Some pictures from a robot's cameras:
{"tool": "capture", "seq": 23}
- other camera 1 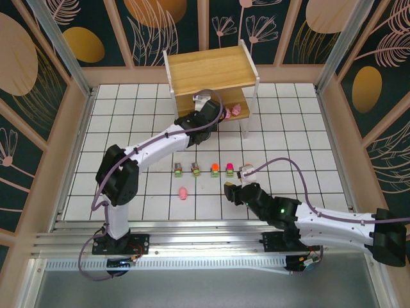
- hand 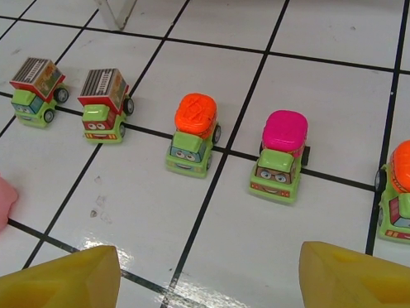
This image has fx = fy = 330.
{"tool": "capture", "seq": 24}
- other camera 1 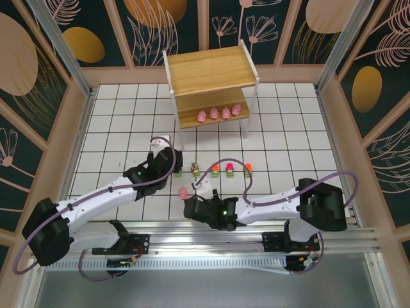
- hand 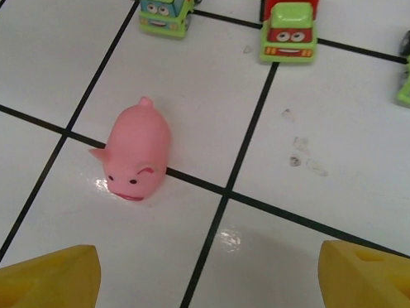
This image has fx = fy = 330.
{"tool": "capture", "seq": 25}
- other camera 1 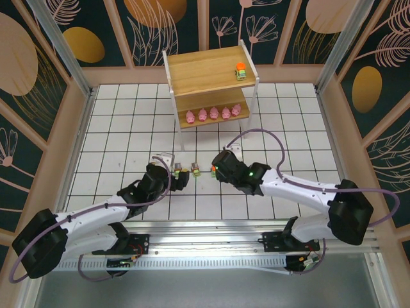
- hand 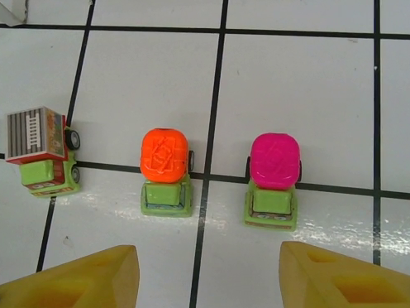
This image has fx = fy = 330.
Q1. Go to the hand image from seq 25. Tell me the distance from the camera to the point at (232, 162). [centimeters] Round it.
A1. 20

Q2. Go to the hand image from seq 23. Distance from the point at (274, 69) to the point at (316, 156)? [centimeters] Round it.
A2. 9

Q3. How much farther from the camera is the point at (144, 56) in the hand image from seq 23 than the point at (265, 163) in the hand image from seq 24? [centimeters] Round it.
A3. 13

